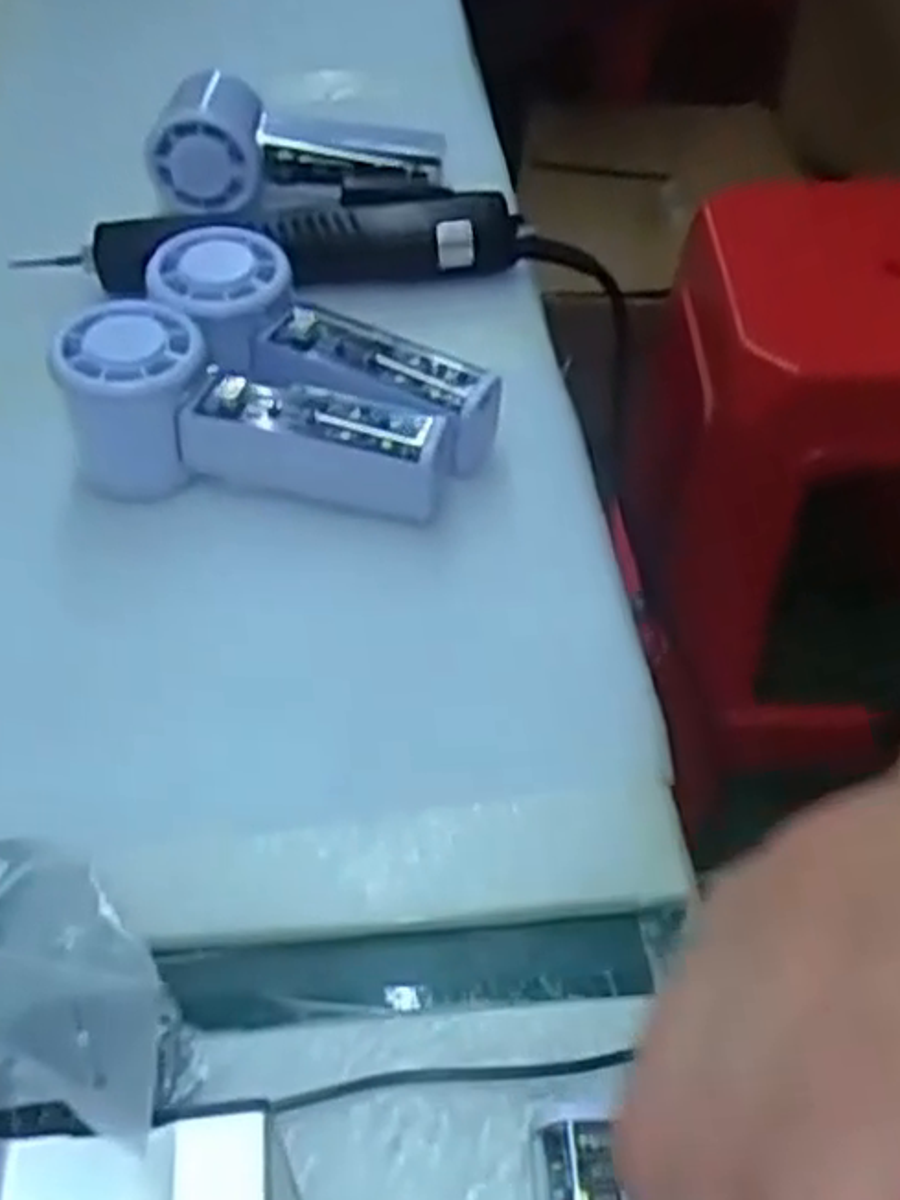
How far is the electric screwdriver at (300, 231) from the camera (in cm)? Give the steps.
Edge pixels: (11, 265), (516, 231)
Actual span across the line of sight: about 24.3 cm
Span in pixels = sqrt((516 - 11)^2 + (265 - 231)^2) = 506 px
Focal length: about 1210 px
Depth = focal length * actual span / span in pixels = 1210 * 24.3 / 506 = 58.1 cm
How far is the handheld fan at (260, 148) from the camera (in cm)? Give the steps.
Edge pixels: (146, 141), (446, 143)
Actual span across the line of sight: about 15.9 cm
Span in pixels = sqrt((446 - 146)^2 + (143 - 141)^2) = 300 px
Depth = focal length * actual span / span in pixels = 1210 * 15.9 / 300 = 64.1 cm
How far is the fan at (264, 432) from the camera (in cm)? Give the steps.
Edge pixels: (62, 394), (447, 425)
Actual span across the line of sight: about 15.2 cm
Span in pixels = sqrt((447 - 62)^2 + (425 - 394)^2) = 386 px
Depth = focal length * actual span / span in pixels = 1210 * 15.2 / 386 = 47.6 cm
